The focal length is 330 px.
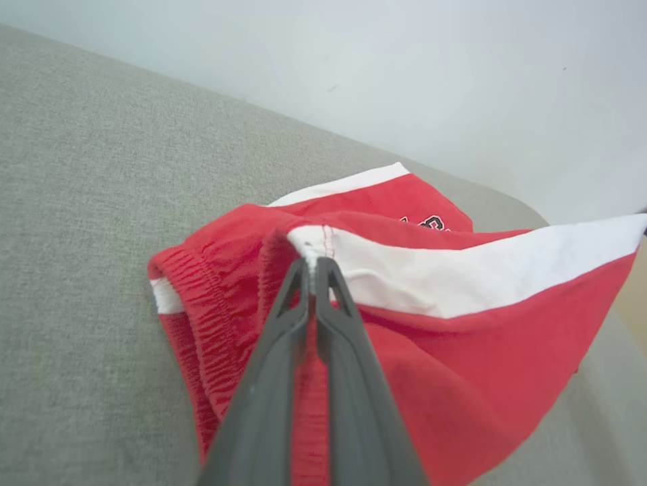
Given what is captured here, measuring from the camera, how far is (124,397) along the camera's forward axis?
12.4 centimetres

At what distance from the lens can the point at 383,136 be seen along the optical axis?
0.573 meters

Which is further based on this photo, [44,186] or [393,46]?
[393,46]

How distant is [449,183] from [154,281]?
1.430ft

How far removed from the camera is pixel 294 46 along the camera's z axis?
1.403 feet

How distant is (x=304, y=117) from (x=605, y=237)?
0.405 metres

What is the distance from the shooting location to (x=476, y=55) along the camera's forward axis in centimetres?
50.4

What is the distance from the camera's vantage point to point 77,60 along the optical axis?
24.6 cm

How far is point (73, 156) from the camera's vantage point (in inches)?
7.03

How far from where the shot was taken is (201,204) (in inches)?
8.00

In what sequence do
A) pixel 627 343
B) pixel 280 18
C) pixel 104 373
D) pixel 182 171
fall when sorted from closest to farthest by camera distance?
1. pixel 104 373
2. pixel 182 171
3. pixel 280 18
4. pixel 627 343

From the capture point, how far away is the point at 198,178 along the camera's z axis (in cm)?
21.7

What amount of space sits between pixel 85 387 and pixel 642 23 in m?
0.840

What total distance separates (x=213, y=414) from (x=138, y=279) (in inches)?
2.92

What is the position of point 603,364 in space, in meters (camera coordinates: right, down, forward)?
(0.323, 0.140, 0.369)

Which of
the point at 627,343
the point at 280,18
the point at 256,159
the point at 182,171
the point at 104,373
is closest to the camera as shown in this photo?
the point at 104,373

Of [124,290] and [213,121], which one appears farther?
[213,121]

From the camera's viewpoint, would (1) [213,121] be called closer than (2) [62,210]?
No

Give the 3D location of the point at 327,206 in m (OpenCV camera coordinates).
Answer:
(0.003, -0.028, 0.251)

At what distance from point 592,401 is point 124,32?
63.7 cm

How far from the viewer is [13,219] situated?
0.463 ft

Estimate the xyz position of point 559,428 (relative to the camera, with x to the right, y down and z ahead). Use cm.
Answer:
(19.4, 15.3, 26.0)

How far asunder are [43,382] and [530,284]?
24.6cm
